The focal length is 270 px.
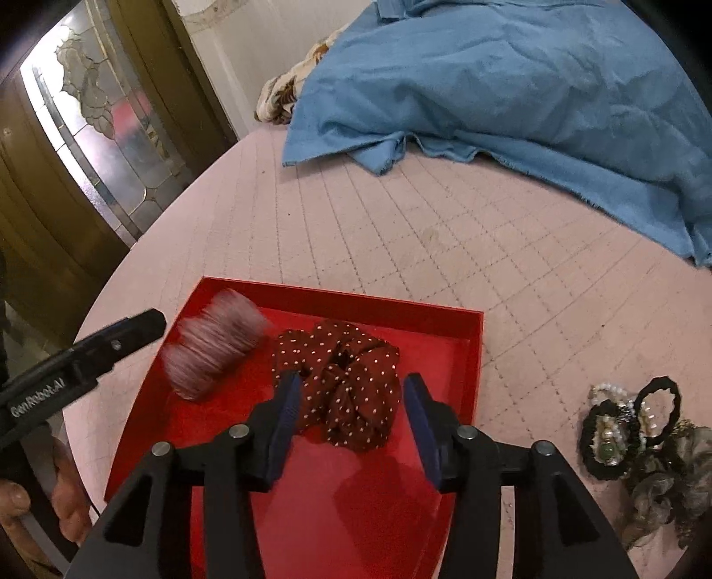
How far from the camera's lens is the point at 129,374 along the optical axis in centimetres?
22.9

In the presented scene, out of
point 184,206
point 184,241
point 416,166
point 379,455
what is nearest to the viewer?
point 379,455

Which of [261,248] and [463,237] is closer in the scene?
[463,237]

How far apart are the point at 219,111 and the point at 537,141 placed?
1013 millimetres

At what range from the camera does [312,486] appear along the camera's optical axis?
143mm

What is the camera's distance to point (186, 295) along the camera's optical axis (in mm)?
275

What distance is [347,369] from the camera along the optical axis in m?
0.153

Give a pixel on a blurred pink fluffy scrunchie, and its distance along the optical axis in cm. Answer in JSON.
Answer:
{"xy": [213, 348], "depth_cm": 17.5}

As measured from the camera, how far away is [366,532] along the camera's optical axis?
0.396 feet

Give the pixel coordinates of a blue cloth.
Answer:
[512,89]

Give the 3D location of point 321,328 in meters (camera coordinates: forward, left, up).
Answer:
(0.172, 0.019, -0.013)

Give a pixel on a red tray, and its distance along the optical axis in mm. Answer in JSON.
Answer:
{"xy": [333, 294], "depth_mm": 189}

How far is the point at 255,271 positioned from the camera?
0.267 meters

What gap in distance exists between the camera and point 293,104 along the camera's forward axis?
42.6 cm

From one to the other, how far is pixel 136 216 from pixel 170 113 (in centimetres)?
37.4

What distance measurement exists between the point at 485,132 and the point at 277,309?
0.356 meters

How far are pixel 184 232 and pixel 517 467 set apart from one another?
1.569ft

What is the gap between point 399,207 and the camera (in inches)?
10.92

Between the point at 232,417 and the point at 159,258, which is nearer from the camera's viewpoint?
the point at 232,417

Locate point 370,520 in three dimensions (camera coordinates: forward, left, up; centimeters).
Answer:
(12.5, -1.1, -12.5)

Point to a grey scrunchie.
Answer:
(665,487)
